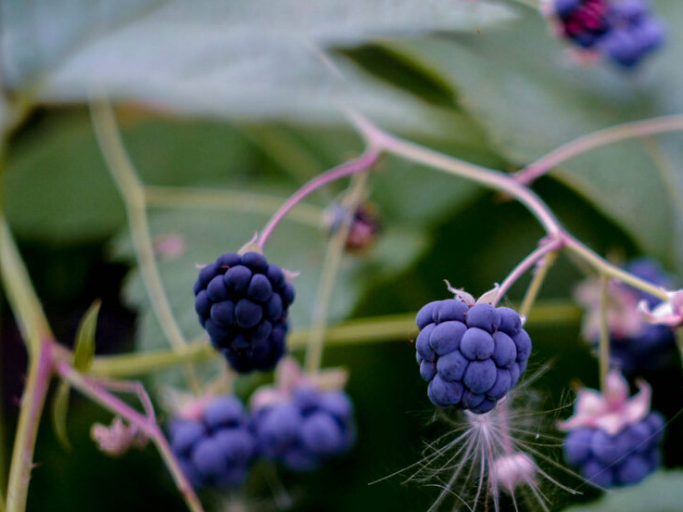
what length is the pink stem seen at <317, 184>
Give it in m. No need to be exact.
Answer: 0.02 m
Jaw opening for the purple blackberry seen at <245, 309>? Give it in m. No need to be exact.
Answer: 0.01 m
